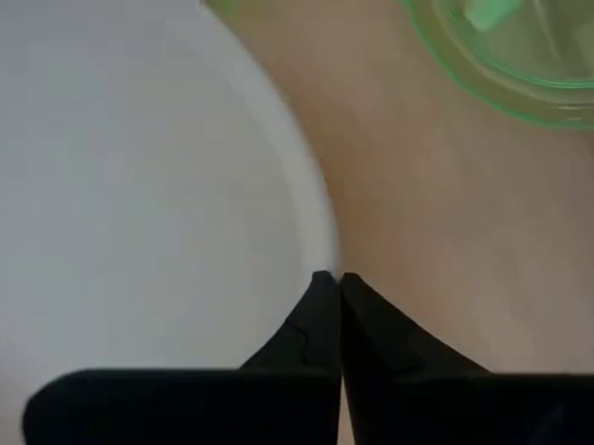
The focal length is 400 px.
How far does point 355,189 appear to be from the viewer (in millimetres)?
188

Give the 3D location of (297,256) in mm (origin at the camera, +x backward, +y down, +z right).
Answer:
(-113, 10, 0)

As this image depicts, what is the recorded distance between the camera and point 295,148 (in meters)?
0.104

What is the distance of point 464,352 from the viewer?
0.190m

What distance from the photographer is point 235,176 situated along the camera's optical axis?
11.7 centimetres

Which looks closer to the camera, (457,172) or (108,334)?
(108,334)

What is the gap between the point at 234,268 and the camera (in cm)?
12.6

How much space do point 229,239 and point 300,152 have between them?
38 millimetres

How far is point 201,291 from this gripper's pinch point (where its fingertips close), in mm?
51

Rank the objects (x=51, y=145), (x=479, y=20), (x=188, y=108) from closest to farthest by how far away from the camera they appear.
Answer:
1. (x=188, y=108)
2. (x=51, y=145)
3. (x=479, y=20)

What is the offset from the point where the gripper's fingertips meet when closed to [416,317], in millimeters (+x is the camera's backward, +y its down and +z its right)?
(-83, 26, 45)

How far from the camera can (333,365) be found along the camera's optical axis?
6.0 centimetres

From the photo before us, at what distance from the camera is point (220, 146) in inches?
4.58

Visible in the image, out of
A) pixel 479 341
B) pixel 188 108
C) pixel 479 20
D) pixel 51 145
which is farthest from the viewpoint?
pixel 479 341

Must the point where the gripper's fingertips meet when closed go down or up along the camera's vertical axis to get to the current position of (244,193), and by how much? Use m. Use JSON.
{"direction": "up", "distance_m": 0.029}

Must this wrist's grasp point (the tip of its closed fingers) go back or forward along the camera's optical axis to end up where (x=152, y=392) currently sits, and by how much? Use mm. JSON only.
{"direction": "back", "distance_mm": 75}

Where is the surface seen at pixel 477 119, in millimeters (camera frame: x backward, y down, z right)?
(-173, -45, 79)

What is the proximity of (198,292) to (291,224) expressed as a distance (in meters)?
0.045

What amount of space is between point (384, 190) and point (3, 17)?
150 millimetres

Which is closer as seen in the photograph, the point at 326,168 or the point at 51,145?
the point at 51,145

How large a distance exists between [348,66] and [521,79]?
7.4cm

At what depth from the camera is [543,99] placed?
0.166m

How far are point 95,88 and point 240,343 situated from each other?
0.304 ft

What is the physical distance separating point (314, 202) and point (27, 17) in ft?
0.329

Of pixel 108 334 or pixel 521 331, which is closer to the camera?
pixel 108 334

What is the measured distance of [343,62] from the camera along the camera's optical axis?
18.0 cm

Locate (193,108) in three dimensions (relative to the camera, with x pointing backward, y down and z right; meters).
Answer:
(-0.115, -0.033, -0.029)
